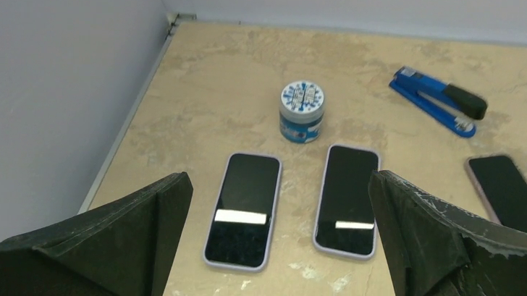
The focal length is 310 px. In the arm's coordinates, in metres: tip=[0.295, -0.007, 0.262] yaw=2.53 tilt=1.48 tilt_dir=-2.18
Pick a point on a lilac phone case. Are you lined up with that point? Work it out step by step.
Lilac phone case: pixel (219, 265)
Spot straight below the gripper: (285, 283)
Gap right in the picture ≈ -0.075 m
Gap up in the picture ≈ 0.017 m
Picture right, in the arm's axes = (cos(yaw), sin(yaw)) = (cos(2.53), sin(2.53)) = (-0.819, 0.574)
Picture up, in the arm's axes = (-sin(yaw), cos(yaw)) = (-0.574, -0.819)
Move = gap right × picture right + gap up × picture up = -0.075 × (-0.819, 0.574) + 0.017 × (-0.574, -0.819) = (0.052, -0.057) m
New position = tip + move = (0.295, -0.007) + (0.052, -0.057) = (0.347, -0.064) m
Distance to move = √(0.052² + (-0.057)²) = 0.077 m
Lined up (within 0.02 m)? 0.077 ≥ 0.02, so no
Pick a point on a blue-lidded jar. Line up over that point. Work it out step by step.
Blue-lidded jar: pixel (302, 97)
Spot straight below the gripper: (285, 283)
Gap right in the picture ≈ 0.018 m
Gap up in the picture ≈ 0.215 m
Picture right, in the arm's axes = (cos(yaw), sin(yaw)) = (cos(2.53), sin(2.53)) = (-0.819, 0.574)
Picture up, in the arm's axes = (-sin(yaw), cos(yaw)) = (-0.574, -0.819)
Move = gap right × picture right + gap up × picture up = 0.018 × (-0.819, 0.574) + 0.215 × (-0.574, -0.819) = (-0.138, -0.166) m
New position = tip + move = (0.295, -0.007) + (-0.138, -0.166) = (0.157, -0.173) m
Distance to move = √((-0.138)² + (-0.166)²) = 0.216 m
Already lined up (within 0.02 m)? 0.216 ≥ 0.02, so no
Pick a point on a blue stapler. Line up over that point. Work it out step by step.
Blue stapler: pixel (415, 85)
Spot straight below the gripper: (285, 283)
Gap right in the picture ≈ 0.199 m
Gap up in the picture ≈ 0.279 m
Picture right, in the arm's axes = (cos(yaw), sin(yaw)) = (cos(2.53), sin(2.53)) = (-0.819, 0.574)
Picture up, in the arm's axes = (-sin(yaw), cos(yaw)) = (-0.574, -0.819)
Move = gap right × picture right + gap up × picture up = 0.199 × (-0.819, 0.574) + 0.279 × (-0.574, -0.819) = (-0.323, -0.114) m
New position = tip + move = (0.295, -0.007) + (-0.323, -0.114) = (-0.028, -0.121) m
Distance to move = √((-0.323)² + (-0.114)²) = 0.343 m
Already lined up (within 0.02 m)? 0.343 ≥ 0.02, so no
